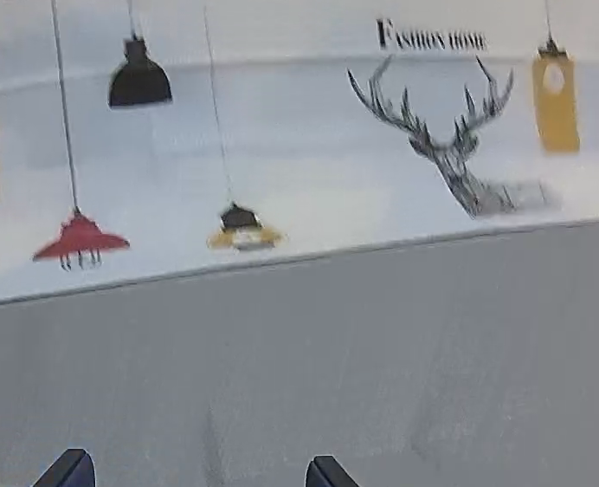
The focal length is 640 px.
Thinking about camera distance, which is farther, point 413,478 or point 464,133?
point 464,133

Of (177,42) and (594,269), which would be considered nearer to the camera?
(594,269)

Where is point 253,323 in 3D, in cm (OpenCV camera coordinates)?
(-3.1, 5.4, 43.7)

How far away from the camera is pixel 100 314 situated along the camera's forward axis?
44.3 centimetres

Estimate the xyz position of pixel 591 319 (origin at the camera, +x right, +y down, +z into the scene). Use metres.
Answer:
(0.225, 0.051, 0.456)

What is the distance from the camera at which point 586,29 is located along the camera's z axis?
2.264 feet

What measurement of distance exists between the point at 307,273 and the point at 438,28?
31.9 centimetres

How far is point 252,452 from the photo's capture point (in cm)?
33.4

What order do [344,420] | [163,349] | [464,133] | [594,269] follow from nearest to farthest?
1. [344,420]
2. [163,349]
3. [594,269]
4. [464,133]

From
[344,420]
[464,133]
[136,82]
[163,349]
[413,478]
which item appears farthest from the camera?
[464,133]

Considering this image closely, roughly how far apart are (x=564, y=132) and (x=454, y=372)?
0.425m

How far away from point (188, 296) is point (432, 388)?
18.8 cm

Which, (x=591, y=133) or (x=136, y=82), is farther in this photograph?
(x=591, y=133)

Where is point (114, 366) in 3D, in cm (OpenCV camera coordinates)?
(-11.6, 7.7, 39.2)

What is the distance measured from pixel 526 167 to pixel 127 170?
41.5 cm

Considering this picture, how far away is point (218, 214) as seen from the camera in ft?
1.855

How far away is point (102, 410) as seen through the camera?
0.356 meters

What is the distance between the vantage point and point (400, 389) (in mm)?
385

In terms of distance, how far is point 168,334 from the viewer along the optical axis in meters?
0.425

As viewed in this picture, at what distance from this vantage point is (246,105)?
59.7cm

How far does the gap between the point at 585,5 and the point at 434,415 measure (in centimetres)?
56.7

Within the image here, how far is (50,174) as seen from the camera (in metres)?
0.549

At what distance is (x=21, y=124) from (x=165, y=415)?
328mm
